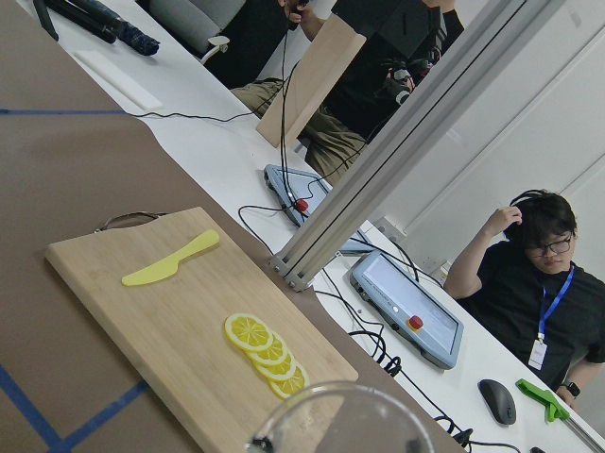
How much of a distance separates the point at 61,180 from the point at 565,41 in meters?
2.266

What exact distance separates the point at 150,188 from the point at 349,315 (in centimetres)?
47.5

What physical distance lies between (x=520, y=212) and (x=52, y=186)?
139.3cm

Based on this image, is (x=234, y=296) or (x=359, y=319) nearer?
(x=234, y=296)

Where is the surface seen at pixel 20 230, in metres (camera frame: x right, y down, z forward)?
(-0.295, 0.006, 0.454)

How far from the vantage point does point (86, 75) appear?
757 millimetres

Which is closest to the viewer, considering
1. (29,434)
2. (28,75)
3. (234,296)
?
(29,434)

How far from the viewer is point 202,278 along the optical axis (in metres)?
0.536

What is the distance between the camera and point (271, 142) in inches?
51.77

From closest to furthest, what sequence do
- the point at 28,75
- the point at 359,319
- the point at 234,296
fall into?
the point at 234,296
the point at 28,75
the point at 359,319

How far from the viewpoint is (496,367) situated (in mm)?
1122

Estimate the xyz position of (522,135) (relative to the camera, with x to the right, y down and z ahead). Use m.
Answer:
(1.097, -0.451, 2.192)

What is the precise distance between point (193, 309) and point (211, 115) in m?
0.832

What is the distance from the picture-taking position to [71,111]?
657 millimetres

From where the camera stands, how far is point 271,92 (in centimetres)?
153.8

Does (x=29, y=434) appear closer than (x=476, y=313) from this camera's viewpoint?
Yes

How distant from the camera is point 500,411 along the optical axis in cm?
94.1

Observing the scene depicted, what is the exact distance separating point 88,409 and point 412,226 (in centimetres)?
231.5

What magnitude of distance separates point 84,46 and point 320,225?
834 millimetres

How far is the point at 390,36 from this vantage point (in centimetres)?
111.0

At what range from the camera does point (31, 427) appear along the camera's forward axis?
0.333m

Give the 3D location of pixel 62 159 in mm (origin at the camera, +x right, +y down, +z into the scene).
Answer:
(-315, -86, 571)

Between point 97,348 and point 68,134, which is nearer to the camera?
point 97,348
